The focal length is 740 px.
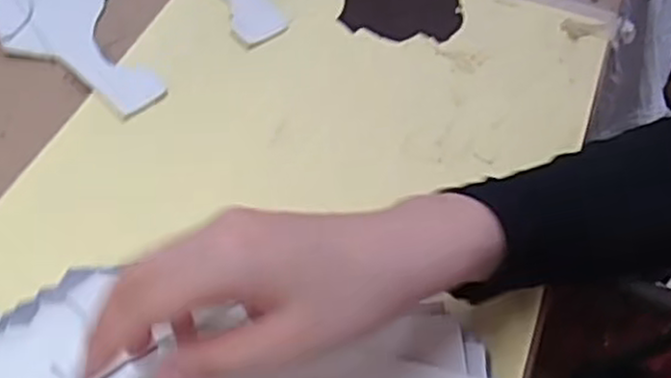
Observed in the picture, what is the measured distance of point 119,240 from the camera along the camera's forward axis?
430 millimetres

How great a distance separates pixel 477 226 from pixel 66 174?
0.836 ft

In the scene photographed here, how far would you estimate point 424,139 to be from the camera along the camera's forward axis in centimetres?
48.0

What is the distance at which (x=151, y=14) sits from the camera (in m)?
0.54

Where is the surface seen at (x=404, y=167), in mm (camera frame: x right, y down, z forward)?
(43, -14, 468)

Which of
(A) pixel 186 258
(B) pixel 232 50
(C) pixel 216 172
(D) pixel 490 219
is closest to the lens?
(A) pixel 186 258

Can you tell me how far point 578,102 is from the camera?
0.50 meters

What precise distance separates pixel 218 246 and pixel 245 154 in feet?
0.58

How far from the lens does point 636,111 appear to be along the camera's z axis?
0.82 m

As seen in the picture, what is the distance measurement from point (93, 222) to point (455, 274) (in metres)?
0.22

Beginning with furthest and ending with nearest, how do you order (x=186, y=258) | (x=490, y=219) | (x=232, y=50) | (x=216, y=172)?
(x=232, y=50), (x=216, y=172), (x=490, y=219), (x=186, y=258)

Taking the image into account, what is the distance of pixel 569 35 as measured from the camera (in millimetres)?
541

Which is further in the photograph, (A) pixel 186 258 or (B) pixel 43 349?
(B) pixel 43 349

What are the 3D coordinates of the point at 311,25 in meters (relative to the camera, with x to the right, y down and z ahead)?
(-0.018, -0.120, 0.534)

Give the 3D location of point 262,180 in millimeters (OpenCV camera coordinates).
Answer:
(-46, -6, 457)

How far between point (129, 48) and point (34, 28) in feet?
0.24

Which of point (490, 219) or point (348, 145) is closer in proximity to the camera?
point (490, 219)

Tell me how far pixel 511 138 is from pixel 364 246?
210mm

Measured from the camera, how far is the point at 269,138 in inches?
18.80

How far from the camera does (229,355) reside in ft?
0.98

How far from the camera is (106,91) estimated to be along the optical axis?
48.5 centimetres

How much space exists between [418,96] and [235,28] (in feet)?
0.47

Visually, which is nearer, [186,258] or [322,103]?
[186,258]
